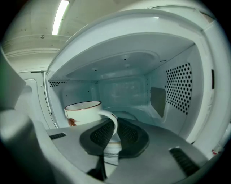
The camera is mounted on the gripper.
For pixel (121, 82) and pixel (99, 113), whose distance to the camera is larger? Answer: Pixel (121, 82) is further away.
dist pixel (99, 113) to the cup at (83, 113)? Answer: It's about 1.2 in.
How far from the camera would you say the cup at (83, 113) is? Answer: Maybe 3.3 in.
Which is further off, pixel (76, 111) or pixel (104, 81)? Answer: The more distant is pixel (104, 81).
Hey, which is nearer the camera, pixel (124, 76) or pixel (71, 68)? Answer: Pixel (71, 68) is in front.
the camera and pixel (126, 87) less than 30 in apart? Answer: Yes
